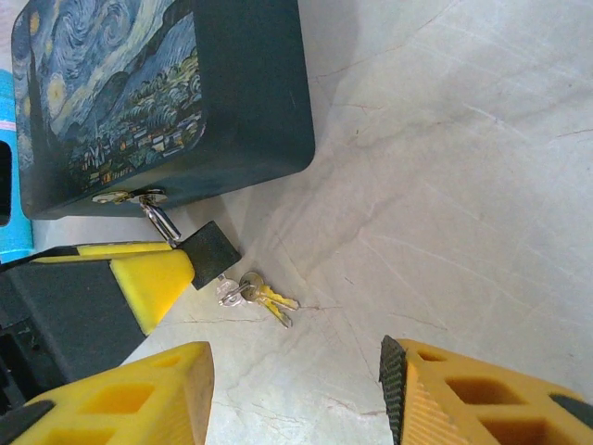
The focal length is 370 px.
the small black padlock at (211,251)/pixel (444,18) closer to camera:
Pixel (444,18).
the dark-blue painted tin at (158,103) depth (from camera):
14.1 cm.
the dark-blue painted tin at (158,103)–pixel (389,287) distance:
12.4 cm.
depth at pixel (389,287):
16.3 cm.
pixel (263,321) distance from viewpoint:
20.6 cm.
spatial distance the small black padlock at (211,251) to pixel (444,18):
15.9 cm.
